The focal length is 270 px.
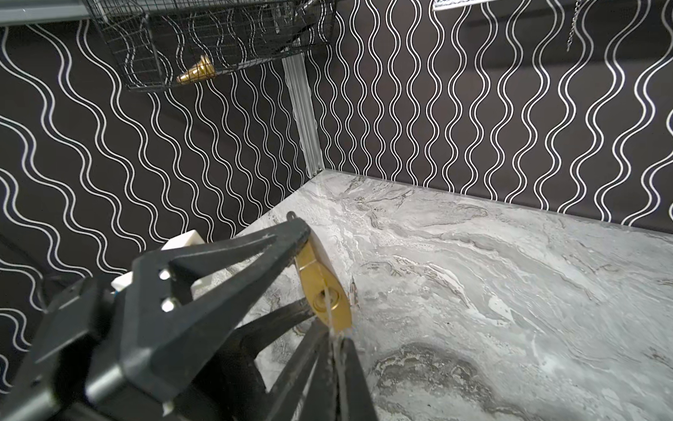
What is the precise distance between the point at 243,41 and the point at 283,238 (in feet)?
1.872

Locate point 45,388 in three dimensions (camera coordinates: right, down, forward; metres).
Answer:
(-0.079, 0.045, 0.074)

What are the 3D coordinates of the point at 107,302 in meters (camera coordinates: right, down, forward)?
(-0.089, 0.033, 0.106)

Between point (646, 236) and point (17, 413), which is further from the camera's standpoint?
point (646, 236)

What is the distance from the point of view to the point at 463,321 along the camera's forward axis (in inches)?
13.00

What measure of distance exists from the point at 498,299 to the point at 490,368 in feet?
0.296

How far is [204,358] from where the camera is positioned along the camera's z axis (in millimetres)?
94

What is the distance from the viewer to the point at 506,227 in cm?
44.5

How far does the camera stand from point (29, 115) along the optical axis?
0.343m

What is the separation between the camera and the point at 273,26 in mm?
572

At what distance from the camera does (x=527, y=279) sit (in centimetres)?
36.1

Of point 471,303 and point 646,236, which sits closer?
point 471,303

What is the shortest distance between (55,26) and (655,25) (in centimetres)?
76.3

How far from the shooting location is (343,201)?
0.593 meters

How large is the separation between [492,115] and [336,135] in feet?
1.206

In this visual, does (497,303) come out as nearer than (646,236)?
Yes

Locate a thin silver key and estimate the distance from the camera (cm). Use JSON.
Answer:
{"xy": [332, 318], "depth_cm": 13.7}

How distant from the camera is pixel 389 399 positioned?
0.277m
